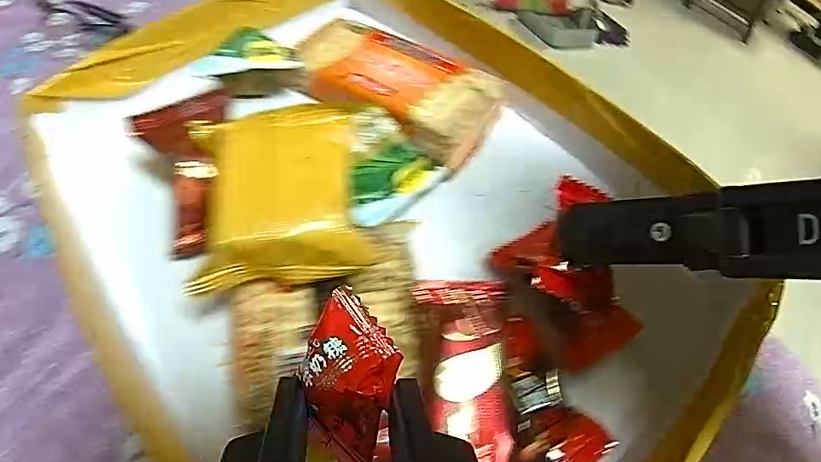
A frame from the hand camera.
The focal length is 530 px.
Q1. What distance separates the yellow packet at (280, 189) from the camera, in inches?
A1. ~7.1in

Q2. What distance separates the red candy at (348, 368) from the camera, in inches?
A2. ~4.3in

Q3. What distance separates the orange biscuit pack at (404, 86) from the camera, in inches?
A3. ~10.0in

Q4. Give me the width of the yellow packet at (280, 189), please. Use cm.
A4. ~5.0cm

